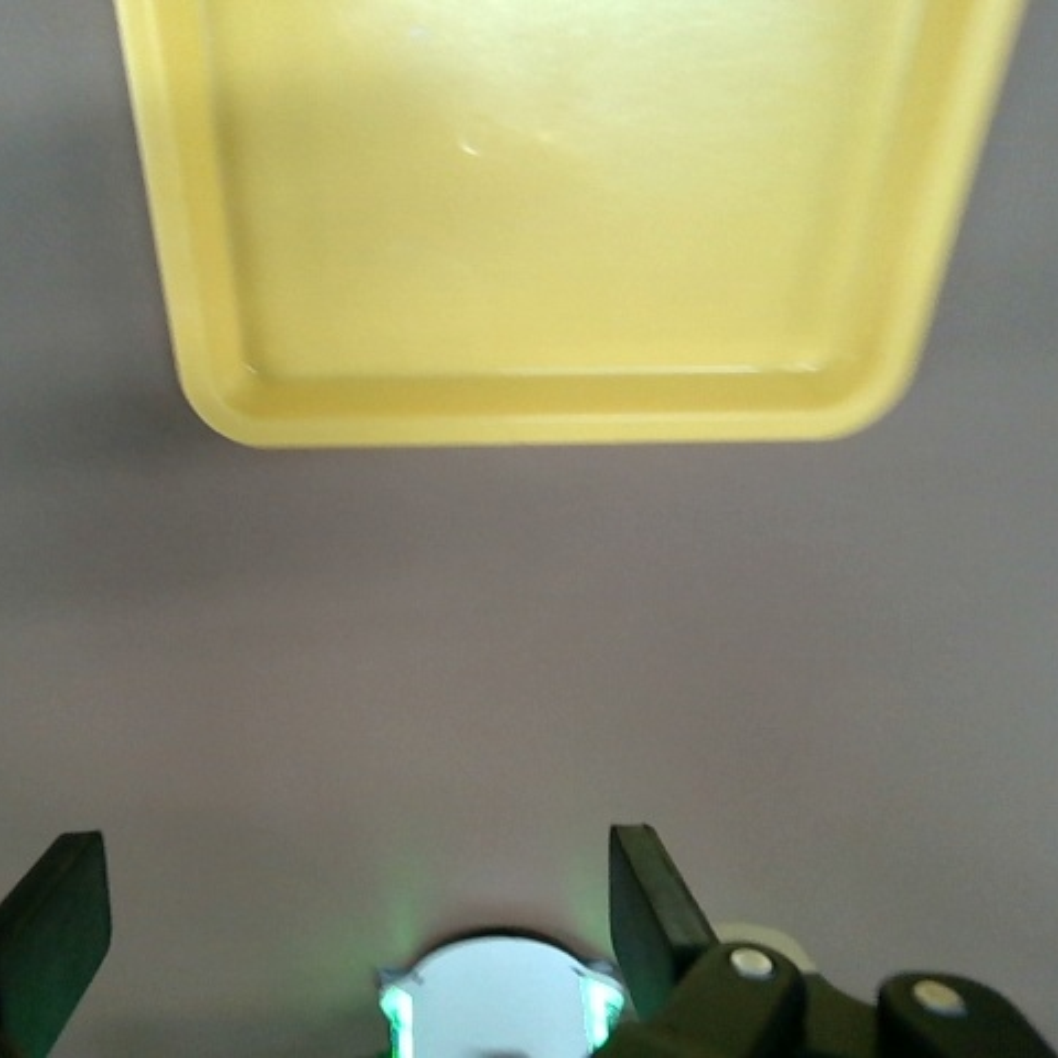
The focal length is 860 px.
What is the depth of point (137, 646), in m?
0.50
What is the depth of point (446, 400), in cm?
40.7
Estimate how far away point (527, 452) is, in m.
0.43
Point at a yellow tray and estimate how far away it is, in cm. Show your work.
Position in the image: (554, 221)
Endpoints: (153, 224), (957, 224)
Size in pixels = 957 - 153 = 804 px
Real size: about 33.3 cm
Depth = focal length * real size / size in pixels = 860 * 33.3 / 804 = 35.6 cm
